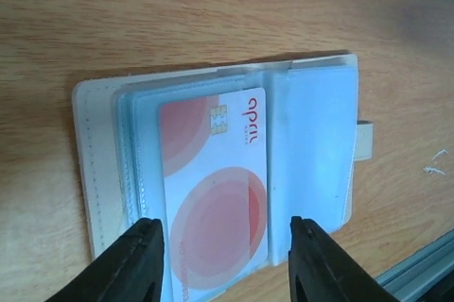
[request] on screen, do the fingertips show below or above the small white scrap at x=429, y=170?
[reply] In the camera image, the fingertips are below the small white scrap at x=429, y=170.
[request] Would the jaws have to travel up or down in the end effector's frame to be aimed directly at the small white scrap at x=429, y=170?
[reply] It's down.
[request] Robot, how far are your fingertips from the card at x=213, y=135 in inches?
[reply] I'd put it at 2.3 in.
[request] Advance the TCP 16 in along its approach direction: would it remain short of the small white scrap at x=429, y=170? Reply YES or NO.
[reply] NO
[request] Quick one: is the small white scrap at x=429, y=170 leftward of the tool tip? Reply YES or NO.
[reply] NO
